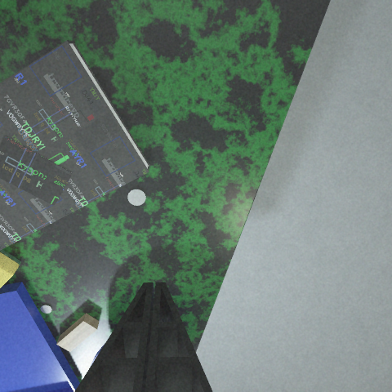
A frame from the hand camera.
(1) please estimate depth for the block at x=78, y=332
(A) 0.506 metres
(B) 0.905 metres
Solution: A
(2) please estimate depth for the book at x=42, y=124
(A) 0.726 metres
(B) 0.350 metres
(C) 0.169 metres
Solution: B
(3) please estimate depth for the spot at x=51, y=260
(A) 0.845 metres
(B) 1.550 metres
(C) 0.461 metres
(D) 0.251 metres
Solution: C
